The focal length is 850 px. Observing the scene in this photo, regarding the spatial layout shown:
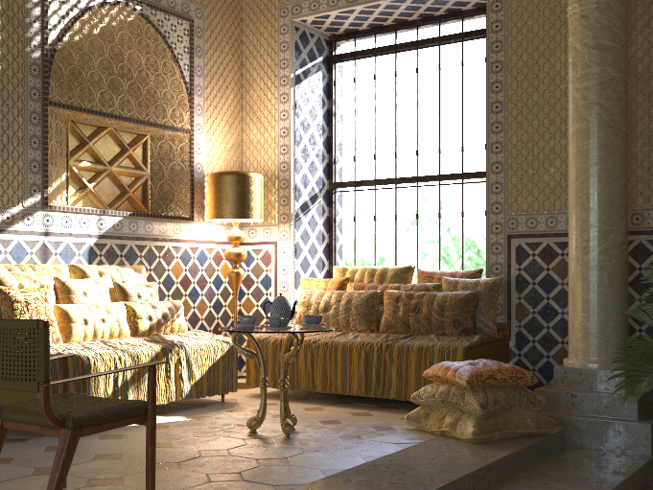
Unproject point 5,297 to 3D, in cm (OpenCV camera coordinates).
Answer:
(-306, 50, 794)

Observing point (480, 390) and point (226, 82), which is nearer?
point (480, 390)

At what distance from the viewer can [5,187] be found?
28.7 ft

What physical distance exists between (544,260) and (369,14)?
4186mm

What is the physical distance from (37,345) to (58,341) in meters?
3.71

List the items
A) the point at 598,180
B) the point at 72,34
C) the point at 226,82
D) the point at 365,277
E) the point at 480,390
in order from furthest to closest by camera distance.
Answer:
1. the point at 226,82
2. the point at 365,277
3. the point at 72,34
4. the point at 598,180
5. the point at 480,390

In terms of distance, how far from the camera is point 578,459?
7.64m

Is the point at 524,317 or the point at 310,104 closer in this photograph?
the point at 524,317

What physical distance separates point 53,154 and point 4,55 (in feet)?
3.88

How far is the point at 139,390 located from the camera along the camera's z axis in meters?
8.44

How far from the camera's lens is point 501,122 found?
10.1 m

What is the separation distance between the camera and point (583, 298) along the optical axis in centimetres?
859

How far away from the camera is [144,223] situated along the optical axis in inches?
411

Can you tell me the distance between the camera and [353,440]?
747 centimetres

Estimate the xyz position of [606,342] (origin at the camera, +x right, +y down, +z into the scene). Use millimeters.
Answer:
(2760, 970, 8494)

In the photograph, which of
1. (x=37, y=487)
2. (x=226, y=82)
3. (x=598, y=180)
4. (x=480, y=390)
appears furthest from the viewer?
(x=226, y=82)

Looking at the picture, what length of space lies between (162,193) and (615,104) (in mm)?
5571

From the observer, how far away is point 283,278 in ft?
38.3

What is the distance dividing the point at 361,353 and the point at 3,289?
12.7ft

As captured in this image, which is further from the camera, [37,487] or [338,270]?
[338,270]

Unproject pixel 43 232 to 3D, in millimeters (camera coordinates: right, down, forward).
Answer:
(-3084, -136, 9133)

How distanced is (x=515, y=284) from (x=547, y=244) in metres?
0.59

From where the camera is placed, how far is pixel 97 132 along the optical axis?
1019cm
